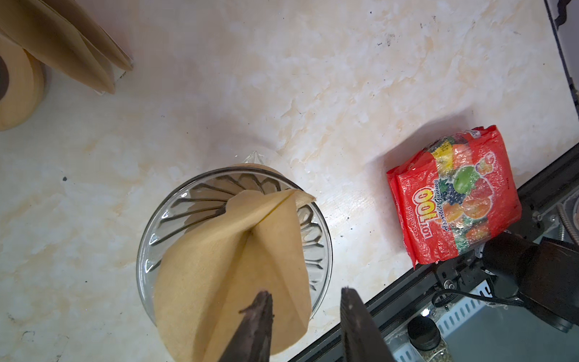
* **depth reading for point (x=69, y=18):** 8.5 inches
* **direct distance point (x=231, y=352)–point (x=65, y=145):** 13.0 inches
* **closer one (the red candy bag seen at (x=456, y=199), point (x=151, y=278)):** point (x=151, y=278)
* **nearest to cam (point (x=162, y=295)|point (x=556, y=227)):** point (x=162, y=295)
